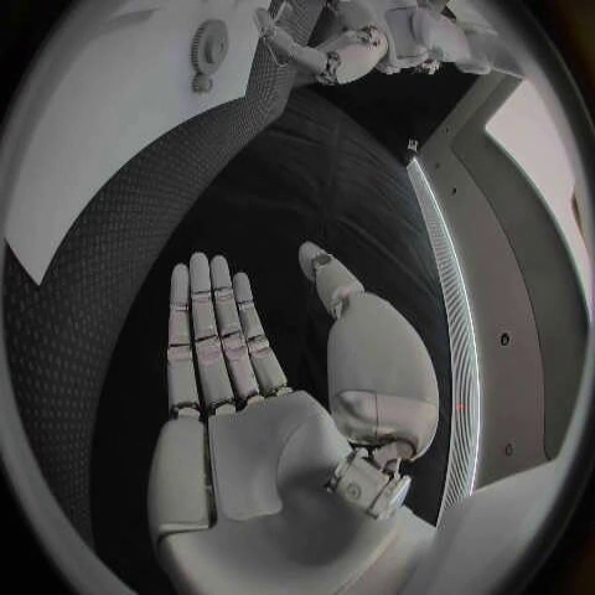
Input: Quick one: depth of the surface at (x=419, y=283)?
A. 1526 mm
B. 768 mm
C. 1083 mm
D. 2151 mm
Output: C.
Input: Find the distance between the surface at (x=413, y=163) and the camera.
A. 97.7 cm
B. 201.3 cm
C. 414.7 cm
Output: B.
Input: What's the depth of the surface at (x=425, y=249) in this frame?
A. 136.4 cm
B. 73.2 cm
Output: A.
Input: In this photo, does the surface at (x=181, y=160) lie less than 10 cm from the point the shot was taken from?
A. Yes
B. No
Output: B.
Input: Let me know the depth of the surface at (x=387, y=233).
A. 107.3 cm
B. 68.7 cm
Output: A.
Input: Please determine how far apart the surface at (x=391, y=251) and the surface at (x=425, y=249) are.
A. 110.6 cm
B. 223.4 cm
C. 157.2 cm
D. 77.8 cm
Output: D.
